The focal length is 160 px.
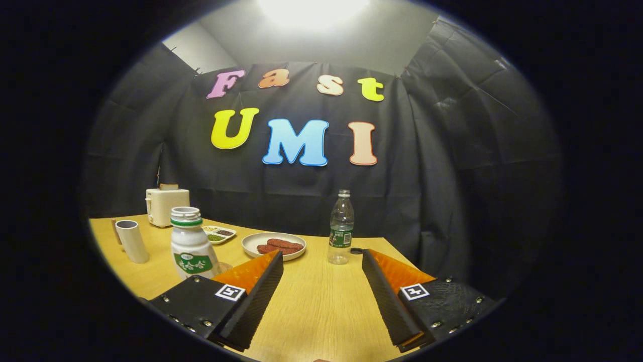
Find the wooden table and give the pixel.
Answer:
[321, 311]

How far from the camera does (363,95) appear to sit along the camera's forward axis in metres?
0.843

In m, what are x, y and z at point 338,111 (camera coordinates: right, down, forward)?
(0.075, -0.486, 0.826)

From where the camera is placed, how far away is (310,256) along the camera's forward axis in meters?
0.428

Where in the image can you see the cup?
(132, 241)

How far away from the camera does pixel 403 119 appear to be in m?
0.826

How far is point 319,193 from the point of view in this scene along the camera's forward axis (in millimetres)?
799

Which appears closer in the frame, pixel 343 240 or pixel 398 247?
pixel 343 240

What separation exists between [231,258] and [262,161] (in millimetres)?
579

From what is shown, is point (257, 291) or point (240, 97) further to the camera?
point (240, 97)

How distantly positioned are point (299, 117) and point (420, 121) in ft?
2.388

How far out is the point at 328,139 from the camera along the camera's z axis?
2.667 ft

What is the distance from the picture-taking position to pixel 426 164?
0.772 meters

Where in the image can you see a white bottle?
[191, 246]

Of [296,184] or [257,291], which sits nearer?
[257,291]

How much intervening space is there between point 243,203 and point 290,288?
2.075 ft

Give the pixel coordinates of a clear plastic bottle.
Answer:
(341, 229)

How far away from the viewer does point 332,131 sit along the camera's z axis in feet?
2.679

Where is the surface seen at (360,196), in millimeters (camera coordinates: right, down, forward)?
(177, 53, 802)

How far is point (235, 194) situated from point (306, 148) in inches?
18.14

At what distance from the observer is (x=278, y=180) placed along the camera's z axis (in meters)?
0.788
